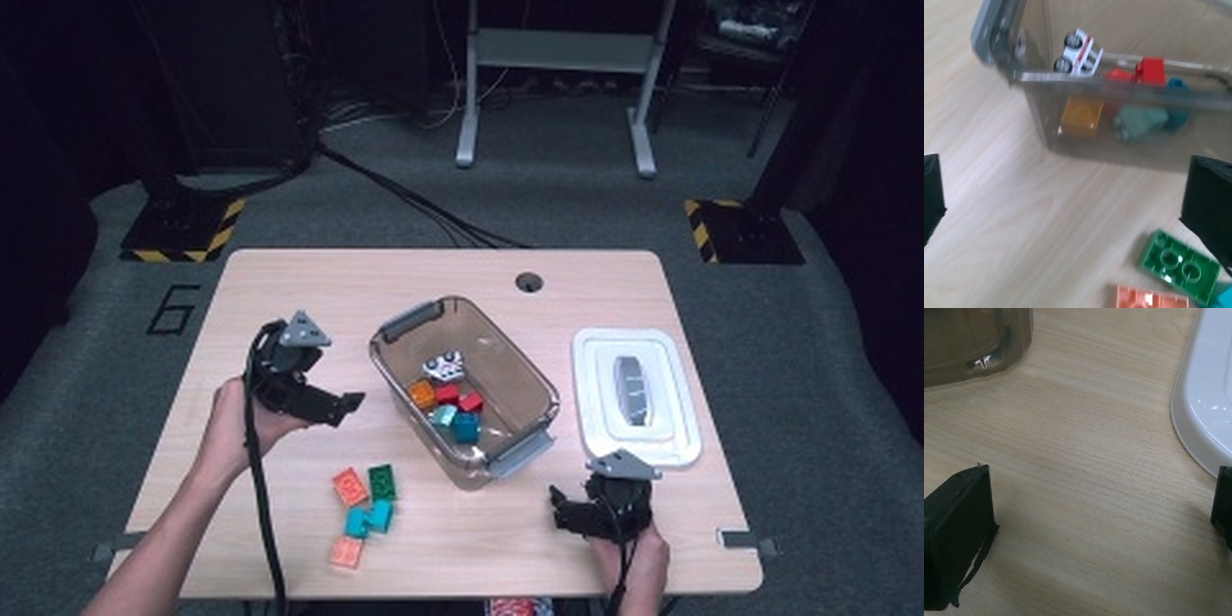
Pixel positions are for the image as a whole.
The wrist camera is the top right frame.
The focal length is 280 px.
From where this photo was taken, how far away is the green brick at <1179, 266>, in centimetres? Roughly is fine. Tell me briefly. 21 cm, roughly.
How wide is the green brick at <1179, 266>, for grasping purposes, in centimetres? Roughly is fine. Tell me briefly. Probably around 3 cm.
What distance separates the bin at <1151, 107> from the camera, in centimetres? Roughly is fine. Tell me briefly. About 14 cm.
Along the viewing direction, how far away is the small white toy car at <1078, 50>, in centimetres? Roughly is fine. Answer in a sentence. Its depth is about 26 cm.
